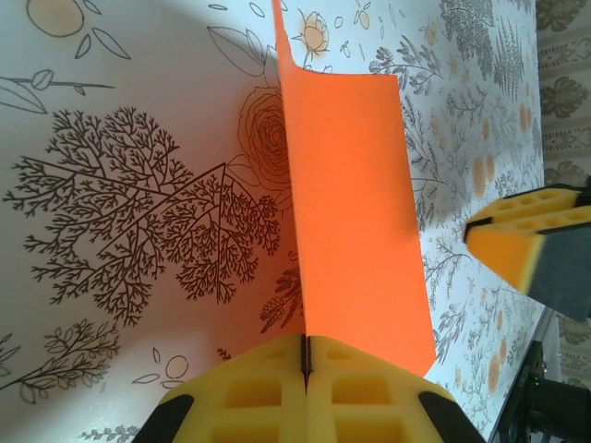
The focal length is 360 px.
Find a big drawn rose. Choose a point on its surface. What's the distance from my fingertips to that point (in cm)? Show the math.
Where the fingertips would meet: at (305, 353), depth ≈ 9.4 cm
Big drawn rose: at (261, 126), depth ≈ 13.8 cm
Forward = object depth - fingertip depth = 13.8 - 9.4 = 4.4 cm
Right of the fingertips ≈ -1.6 cm
Down from the fingertips ≈ -7.1 cm
Straight-line distance = sqrt(forward^2 + right^2 + down^2) = sqrt(4.4^2 + (-1.6)^2 + (-7.1)^2) = 8.5 cm
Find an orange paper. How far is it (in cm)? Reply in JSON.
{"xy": [364, 288], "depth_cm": 18.3}
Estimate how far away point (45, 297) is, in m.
0.086
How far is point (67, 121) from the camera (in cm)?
9.0
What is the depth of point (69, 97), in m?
0.090
